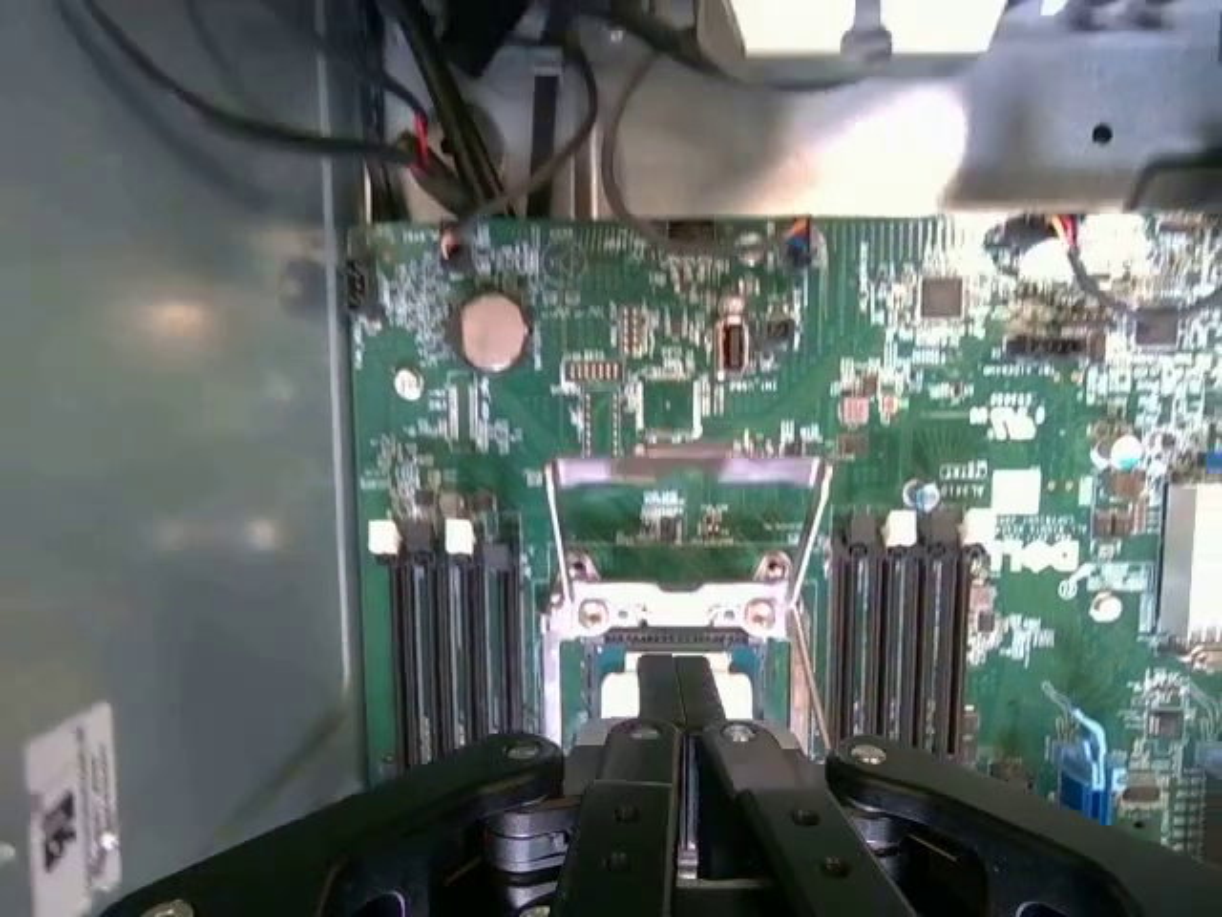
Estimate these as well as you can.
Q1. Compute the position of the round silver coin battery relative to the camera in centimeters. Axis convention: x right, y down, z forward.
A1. [-3.1, -3.7, 20.2]

